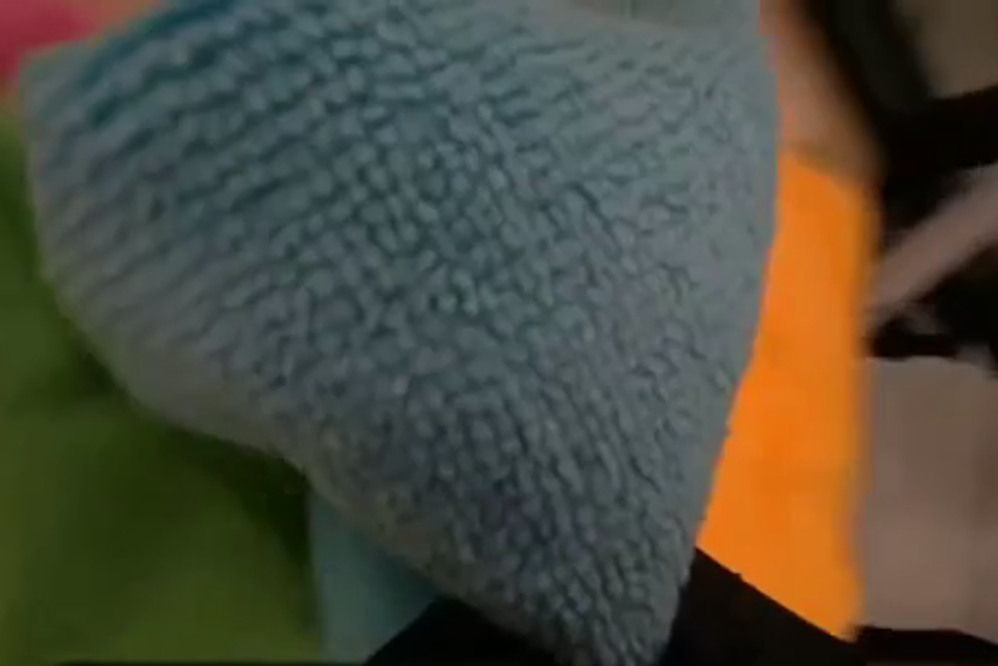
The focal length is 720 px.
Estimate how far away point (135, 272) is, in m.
0.068
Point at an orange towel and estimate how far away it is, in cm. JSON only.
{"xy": [774, 536], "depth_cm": 32.1}
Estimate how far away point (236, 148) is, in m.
0.065
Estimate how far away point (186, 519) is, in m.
0.111
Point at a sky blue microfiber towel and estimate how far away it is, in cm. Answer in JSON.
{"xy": [408, 206], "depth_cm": 6.6}
